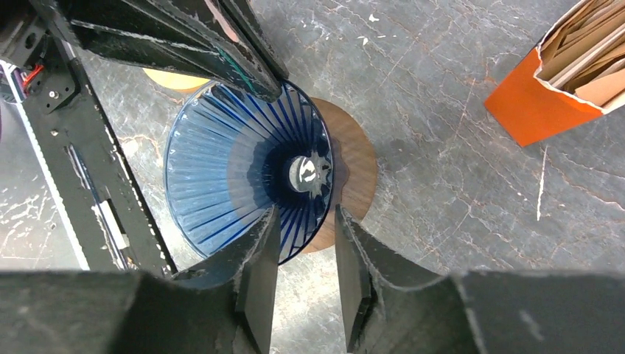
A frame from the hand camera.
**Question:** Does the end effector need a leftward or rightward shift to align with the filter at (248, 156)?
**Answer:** left

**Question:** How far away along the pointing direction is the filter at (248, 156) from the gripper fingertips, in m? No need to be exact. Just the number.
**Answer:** 0.06

